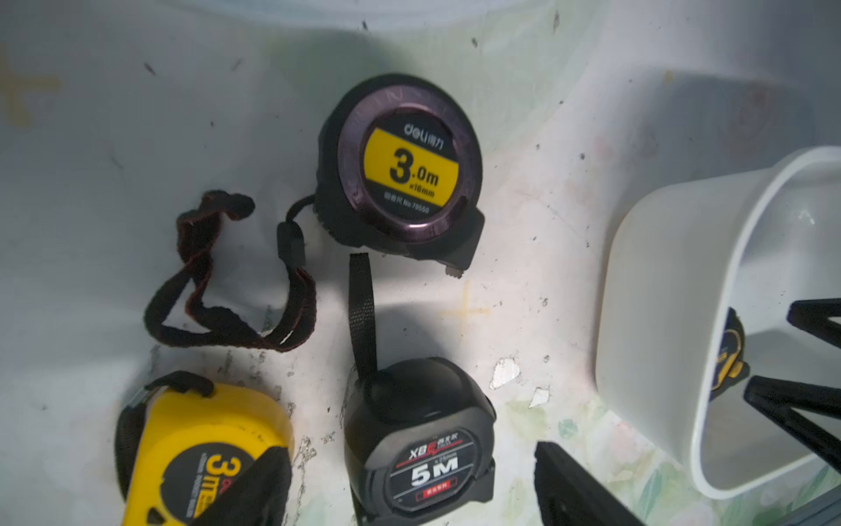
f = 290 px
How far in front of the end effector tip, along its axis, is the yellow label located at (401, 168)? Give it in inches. Approximately 1.6 inches.
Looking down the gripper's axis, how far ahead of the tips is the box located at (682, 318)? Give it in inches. Around 1.9 inches to go.
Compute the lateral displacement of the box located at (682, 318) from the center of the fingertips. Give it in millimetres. About 123 millimetres to the right, I think.
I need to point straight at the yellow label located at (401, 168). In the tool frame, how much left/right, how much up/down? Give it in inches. It's 0.1 inches to the left and 3.0 inches up.
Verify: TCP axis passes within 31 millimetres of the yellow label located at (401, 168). nope
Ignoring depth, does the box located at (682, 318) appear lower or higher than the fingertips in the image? In the image, the box located at (682, 318) appears higher than the fingertips.
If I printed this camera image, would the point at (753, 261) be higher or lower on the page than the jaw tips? In the camera image, the point at (753, 261) appears higher than the jaw tips.
